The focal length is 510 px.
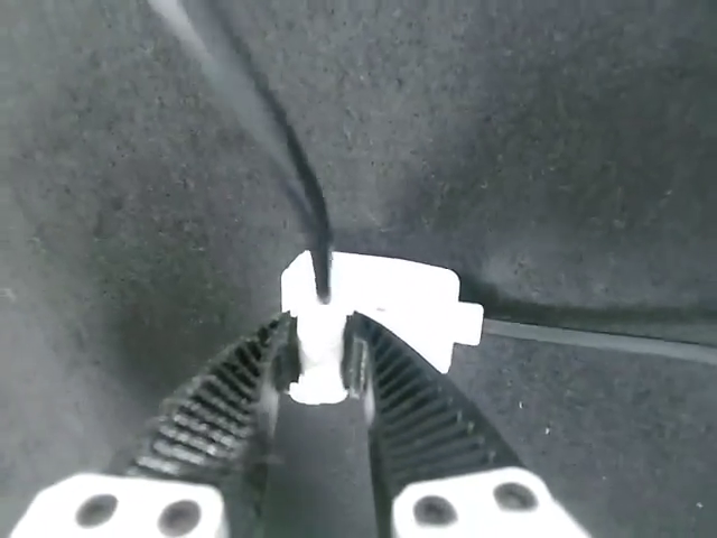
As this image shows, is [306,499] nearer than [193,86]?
No

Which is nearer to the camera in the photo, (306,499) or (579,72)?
(579,72)

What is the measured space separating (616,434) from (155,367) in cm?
15.4

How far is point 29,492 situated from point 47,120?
16.4 centimetres

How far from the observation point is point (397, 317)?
14.1 cm

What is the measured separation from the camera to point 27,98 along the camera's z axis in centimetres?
16.9

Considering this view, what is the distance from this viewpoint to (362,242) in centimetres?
15.2

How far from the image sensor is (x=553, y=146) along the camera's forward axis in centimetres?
13.1

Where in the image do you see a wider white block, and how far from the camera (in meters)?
[391, 302], 0.140 meters

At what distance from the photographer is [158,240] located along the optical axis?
171 mm

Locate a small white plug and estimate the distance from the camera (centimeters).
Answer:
(318,336), 12.4 centimeters

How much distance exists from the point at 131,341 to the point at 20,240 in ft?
0.179

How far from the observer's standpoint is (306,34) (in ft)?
0.457

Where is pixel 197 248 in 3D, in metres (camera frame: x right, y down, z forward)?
(-0.051, -0.005, 0.168)

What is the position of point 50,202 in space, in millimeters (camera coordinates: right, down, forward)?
(-105, -21, 178)

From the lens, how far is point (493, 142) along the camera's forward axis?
135mm

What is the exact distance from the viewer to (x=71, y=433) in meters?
0.207

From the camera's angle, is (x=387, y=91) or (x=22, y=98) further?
(x=22, y=98)

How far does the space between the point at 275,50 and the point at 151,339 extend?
0.355ft
